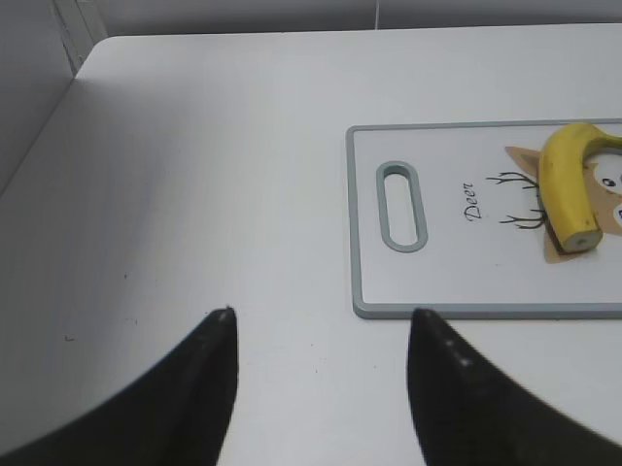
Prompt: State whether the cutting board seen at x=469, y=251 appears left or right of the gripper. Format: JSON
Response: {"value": "right"}

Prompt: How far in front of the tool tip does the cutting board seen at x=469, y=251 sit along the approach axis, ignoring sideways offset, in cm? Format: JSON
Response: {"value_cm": 27.6}

